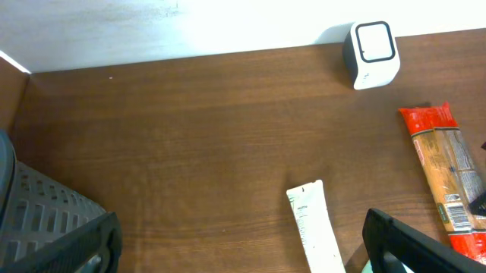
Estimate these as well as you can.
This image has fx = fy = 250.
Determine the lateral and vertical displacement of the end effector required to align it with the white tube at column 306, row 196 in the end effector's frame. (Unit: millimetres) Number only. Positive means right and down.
[111, 216]

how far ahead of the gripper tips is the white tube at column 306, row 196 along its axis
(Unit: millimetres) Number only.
279

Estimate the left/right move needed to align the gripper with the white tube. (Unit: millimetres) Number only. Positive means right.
111

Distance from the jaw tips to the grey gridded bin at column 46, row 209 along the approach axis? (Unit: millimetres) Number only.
143

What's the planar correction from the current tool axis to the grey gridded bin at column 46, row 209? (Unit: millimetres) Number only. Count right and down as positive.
[-226, 126]

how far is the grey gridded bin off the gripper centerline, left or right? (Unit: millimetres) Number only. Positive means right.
-226

